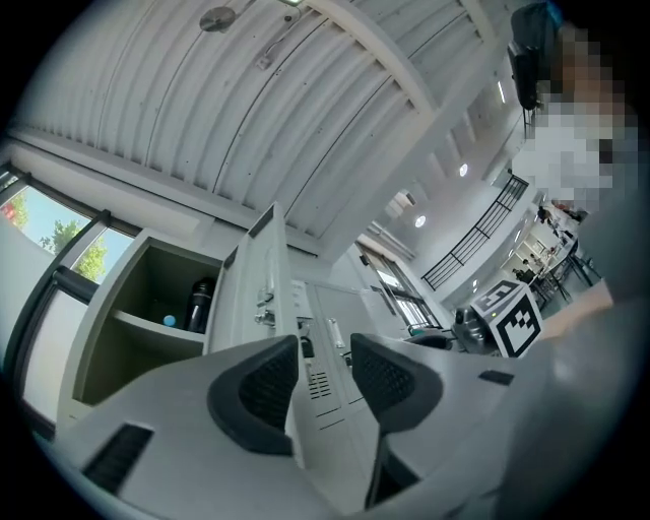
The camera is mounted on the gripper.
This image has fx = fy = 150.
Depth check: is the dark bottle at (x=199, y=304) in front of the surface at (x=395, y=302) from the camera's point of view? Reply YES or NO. YES
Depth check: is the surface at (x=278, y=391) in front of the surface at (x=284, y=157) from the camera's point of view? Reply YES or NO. YES
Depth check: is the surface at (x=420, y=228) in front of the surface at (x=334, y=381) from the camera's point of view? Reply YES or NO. NO
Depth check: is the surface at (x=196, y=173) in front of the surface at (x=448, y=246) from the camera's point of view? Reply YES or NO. YES
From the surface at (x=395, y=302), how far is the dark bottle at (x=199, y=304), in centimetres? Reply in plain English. Measured point to point, the surface at (x=395, y=302) and the dark bottle at (x=199, y=304) are 329.2 cm apart.
